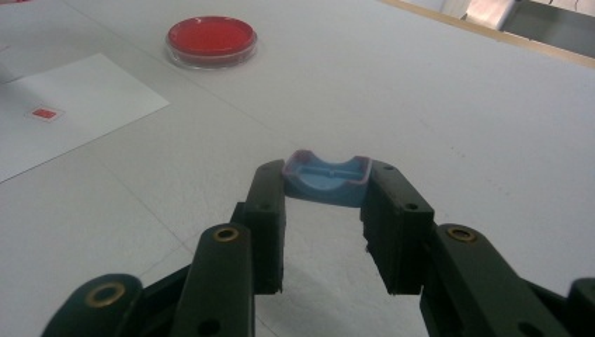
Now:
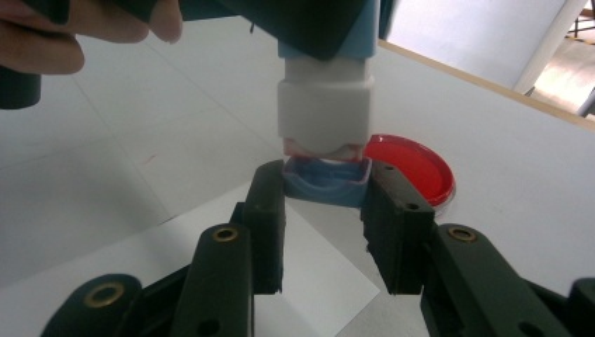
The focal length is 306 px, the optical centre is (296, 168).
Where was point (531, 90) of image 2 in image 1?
[465, 15]
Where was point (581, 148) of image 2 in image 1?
[392, 21]
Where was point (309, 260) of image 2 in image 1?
[122, 93]
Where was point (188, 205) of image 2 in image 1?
[33, 71]
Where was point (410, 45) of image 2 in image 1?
out of view
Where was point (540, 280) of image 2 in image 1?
[298, 92]
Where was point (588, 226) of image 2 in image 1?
[357, 64]
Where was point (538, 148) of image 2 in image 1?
[354, 23]
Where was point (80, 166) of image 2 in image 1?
out of view
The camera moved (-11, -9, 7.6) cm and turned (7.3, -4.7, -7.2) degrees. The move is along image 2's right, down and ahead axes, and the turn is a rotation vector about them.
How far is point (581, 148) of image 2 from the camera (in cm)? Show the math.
Match in image 1: (392, 21)
Lens distortion: small
Corrected for the turn = (392, 21) rotated by (-7.3, 4.7, 7.2) degrees = (430, 77)
Disparity in x = 430 - 581 = -151 px
Pixels from centre = 430 - 296 = 134 px
Depth = (focal length × move right - pixels from centre × move ahead) / disparity = (306 × (-11) - 134 × 7.6) / (-151) = (-3366 - 1018.4) / (-151) = -4384.4 / (-151) = 29.0 cm
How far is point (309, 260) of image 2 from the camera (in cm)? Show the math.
Match in image 1: (122, 93)
Lens distortion: small
Corrected for the turn = (122, 93) rotated by (-7.3, 4.7, 7.2) degrees = (165, 117)
Disparity in x = 165 - 309 = -144 px
Pixels from centre = 165 - 296 = -131 px
Depth = (focal length × move right - pixels from centre × move ahead) / disparity = (306 × (-11) - (-131) × 7.6) / (-144) = (-3366 - (-995.6)) / (-144) = -2370.4 / (-144) = 16.5 cm
